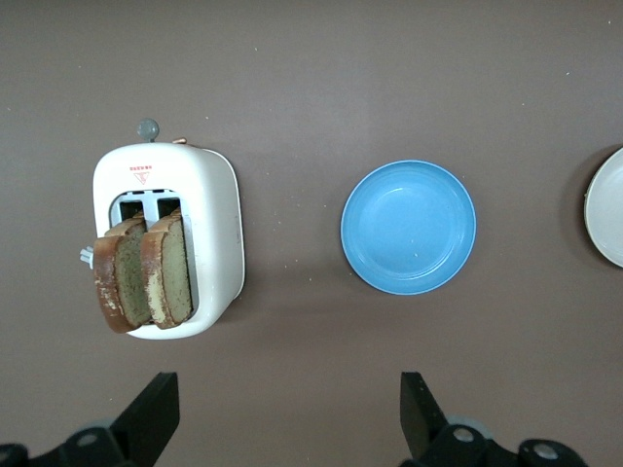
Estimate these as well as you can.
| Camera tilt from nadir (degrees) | 7 |
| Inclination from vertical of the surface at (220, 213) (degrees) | 2 |
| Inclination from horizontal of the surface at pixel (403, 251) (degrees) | 1 |
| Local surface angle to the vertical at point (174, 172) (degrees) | 83 |
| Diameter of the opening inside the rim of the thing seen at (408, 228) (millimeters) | 184 |
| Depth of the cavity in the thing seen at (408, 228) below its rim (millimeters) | 13 |
